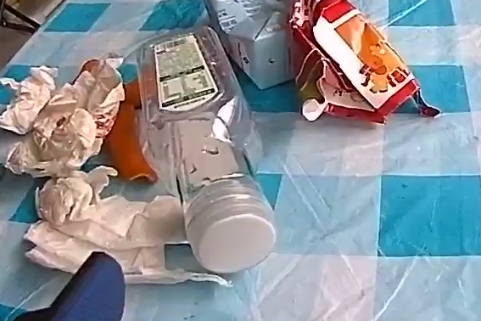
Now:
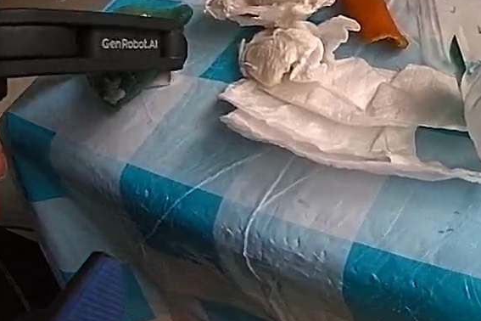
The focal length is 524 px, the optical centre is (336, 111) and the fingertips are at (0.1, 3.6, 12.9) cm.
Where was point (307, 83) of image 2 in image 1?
[83, 221]
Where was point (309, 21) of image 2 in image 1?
[81, 170]
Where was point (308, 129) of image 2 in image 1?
[87, 256]
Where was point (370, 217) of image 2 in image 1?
[137, 315]
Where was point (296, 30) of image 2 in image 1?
[72, 180]
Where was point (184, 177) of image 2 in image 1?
[8, 300]
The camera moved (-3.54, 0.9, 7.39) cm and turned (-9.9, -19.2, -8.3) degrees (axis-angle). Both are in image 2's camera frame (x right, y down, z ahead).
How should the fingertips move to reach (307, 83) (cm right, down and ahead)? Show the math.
In image 1: (83, 221)
Lens distortion: too large to triangulate
Depth by eye: about 20.7 cm
Right of the camera = (x - centre x) * depth / focal length = (307 - 336) * 20.7 / 524 = -1.1 cm
Down from the camera = (y - centre y) * depth / focal length = (83 - 111) * 20.7 / 524 = -1.1 cm
From the fingertips = (right, down, depth) - fingertips = (-1.1, -1.1, 20.7) - (0.1, 3.6, 12.9) = (-1.2, -4.7, 7.8) cm
Between the fingers? no
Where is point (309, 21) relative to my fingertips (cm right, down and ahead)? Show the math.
In image 1: (81, 170)
Lens distortion: too large to triangulate
Depth by eye: about 24.7 cm
Right of the camera = (x - centre x) * depth / focal length = (309 - 336) * 24.7 / 524 = -1.3 cm
Down from the camera = (y - centre y) * depth / focal length = (21 - 111) * 24.7 / 524 = -4.2 cm
From the fingertips = (right, down, depth) - fingertips = (-1.3, -4.2, 24.7) - (0.1, 3.6, 12.9) = (-1.4, -7.8, 11.8) cm
Between the fingers? no
